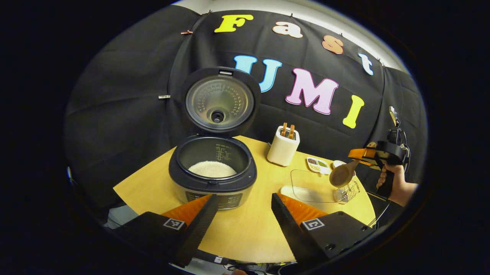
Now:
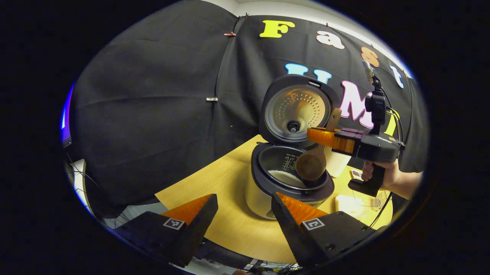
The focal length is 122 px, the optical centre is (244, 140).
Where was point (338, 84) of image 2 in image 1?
[288, 72]
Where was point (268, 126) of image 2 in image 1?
[192, 118]
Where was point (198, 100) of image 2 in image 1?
[151, 99]
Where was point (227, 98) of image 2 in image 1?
[178, 94]
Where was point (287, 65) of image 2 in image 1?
[236, 58]
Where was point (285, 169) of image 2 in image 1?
[218, 160]
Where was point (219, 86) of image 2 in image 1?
[171, 83]
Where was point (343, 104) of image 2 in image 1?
[294, 91]
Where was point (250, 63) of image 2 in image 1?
[200, 58]
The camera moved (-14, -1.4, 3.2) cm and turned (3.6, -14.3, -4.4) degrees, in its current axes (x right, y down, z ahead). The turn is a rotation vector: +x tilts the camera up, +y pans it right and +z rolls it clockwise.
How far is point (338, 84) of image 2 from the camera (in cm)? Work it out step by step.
In image 1: (288, 72)
Lens distortion: too large to triangulate
Depth ≈ 56.8 cm
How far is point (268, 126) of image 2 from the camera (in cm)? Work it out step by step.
In image 1: (192, 118)
Lens distortion: too large to triangulate
Depth ≈ 37.0 cm
